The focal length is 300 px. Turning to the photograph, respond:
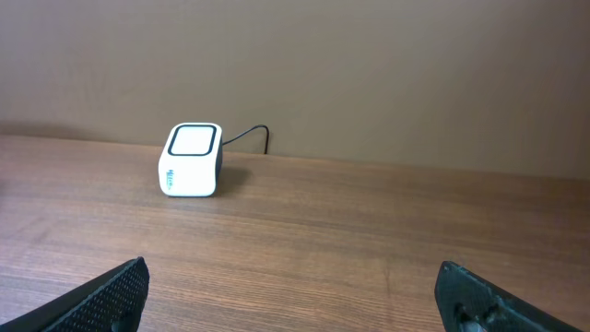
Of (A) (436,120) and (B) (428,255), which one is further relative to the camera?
(A) (436,120)

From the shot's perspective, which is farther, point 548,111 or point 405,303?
point 548,111

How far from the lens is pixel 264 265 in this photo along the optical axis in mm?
354

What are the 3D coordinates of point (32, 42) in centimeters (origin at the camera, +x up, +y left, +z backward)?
(25.4, 53.9, -61.6)

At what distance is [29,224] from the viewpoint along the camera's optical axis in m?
0.410

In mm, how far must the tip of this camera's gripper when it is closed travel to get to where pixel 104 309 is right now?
51

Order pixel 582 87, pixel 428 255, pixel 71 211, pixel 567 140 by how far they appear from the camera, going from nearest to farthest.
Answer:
pixel 428 255 → pixel 71 211 → pixel 582 87 → pixel 567 140

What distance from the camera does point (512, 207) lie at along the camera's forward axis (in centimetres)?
48.3

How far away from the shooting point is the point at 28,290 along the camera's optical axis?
312 millimetres

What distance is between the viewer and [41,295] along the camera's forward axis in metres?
0.305

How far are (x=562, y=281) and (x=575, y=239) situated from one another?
0.115m

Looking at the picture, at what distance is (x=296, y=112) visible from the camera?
60.1cm

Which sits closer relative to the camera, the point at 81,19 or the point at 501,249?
the point at 501,249

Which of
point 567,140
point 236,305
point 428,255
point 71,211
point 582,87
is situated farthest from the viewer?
point 567,140

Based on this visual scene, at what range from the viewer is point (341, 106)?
1.914ft

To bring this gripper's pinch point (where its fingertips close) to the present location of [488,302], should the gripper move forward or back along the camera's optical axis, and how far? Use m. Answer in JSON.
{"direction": "back", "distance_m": 0.024}

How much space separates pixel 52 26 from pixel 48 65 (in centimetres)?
8.6

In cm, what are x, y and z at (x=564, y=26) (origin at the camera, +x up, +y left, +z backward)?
(22.3, -43.8, -47.8)

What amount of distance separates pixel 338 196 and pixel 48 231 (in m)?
0.420

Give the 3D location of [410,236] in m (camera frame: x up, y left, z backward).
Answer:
(-0.099, -0.164, -0.412)

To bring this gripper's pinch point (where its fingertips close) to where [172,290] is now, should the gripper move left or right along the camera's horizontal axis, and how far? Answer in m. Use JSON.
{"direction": "left", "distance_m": 0.127}

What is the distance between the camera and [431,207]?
0.476m

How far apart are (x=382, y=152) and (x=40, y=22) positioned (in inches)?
29.06

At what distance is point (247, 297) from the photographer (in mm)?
312

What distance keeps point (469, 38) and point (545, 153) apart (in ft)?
0.907

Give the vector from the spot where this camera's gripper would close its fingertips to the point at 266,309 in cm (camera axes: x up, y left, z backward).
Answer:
(-11.0, 2.5, -20.4)

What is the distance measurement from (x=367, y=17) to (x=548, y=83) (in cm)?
33.6
